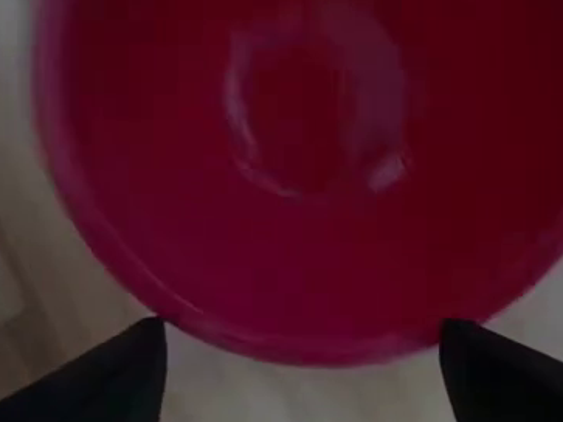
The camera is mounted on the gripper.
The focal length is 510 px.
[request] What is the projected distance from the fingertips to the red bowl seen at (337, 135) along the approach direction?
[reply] 4.1 cm.
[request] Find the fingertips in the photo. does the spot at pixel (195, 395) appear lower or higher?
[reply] Lower.
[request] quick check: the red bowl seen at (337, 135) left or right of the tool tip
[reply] Right.
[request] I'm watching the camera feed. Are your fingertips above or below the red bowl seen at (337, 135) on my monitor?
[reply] Below.
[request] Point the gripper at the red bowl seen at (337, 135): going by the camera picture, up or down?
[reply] Up.
